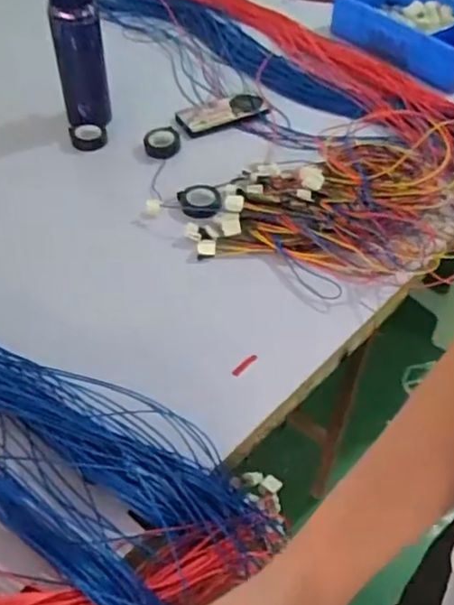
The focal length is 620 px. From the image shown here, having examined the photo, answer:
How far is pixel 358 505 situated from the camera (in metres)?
0.344

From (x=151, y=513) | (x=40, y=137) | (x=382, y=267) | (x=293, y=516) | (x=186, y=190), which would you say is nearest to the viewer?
(x=151, y=513)

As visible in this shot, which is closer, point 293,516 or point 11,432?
point 11,432

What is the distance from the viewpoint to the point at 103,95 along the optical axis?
1.048 metres

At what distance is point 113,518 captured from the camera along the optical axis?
2.003 feet

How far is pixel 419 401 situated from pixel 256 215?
570mm

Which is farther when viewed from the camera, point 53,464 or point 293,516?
point 293,516

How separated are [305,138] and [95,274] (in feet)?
1.395

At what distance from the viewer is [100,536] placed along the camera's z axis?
1.967 feet

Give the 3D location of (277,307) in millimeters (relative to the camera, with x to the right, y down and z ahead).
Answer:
(79, 8, 957)

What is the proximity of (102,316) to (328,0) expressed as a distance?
0.930m

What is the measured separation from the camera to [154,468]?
63.5cm

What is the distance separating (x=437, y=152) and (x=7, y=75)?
88.1 centimetres

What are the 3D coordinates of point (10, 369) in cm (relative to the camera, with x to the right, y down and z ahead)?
(-24.8, 7.7, 71.1)

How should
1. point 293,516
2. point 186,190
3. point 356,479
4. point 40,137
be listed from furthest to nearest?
1. point 293,516
2. point 40,137
3. point 186,190
4. point 356,479

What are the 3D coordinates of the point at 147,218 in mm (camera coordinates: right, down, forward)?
(-116, -123, 918)

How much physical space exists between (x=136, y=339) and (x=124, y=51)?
1.921 ft

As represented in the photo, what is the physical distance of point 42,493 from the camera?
2.019 ft

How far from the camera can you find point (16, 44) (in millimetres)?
1275

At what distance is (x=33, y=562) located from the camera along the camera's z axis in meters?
0.576

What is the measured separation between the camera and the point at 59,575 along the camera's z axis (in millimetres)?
569

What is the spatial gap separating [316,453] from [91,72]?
930mm

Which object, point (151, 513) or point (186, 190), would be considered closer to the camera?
point (151, 513)
